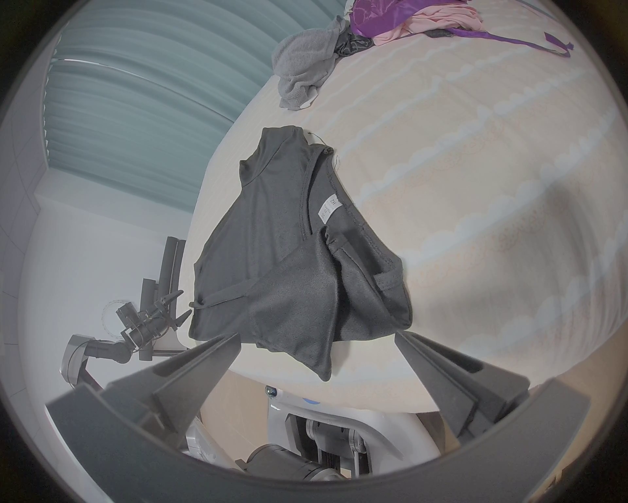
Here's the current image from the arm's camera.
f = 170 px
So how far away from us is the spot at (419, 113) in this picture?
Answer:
13.0 cm, roughly.
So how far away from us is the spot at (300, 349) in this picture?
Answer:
14.5 cm, roughly.
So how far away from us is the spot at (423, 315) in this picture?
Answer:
10.5 cm, roughly.
